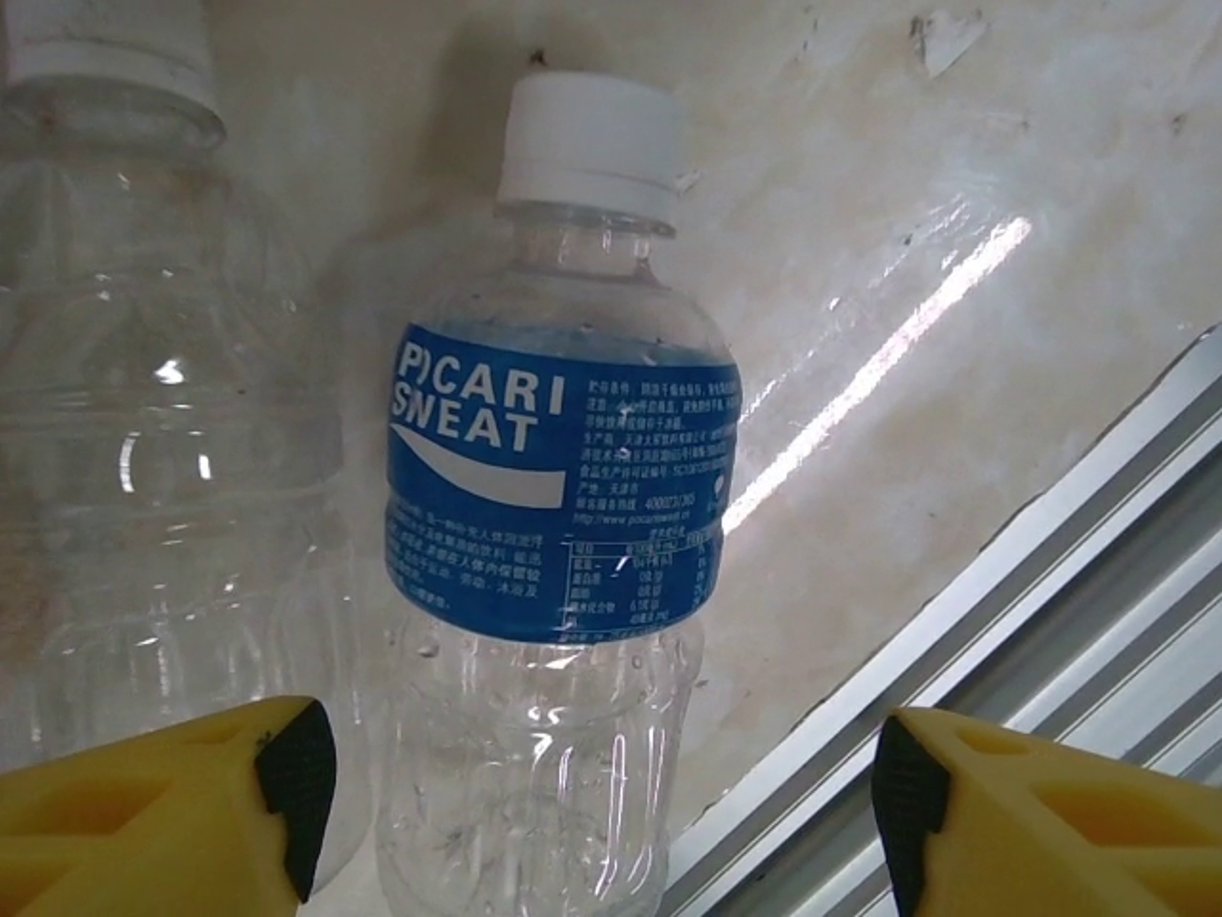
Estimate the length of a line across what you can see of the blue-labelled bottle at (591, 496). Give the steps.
Real span ≈ 5.7 cm
Edge pixels: (392, 492), (726, 500)
Span in the image = √((726 − 392)² + (500 − 492)²) = 334 px
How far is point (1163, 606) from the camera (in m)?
0.206
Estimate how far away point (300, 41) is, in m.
0.148
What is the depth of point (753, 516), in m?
0.186
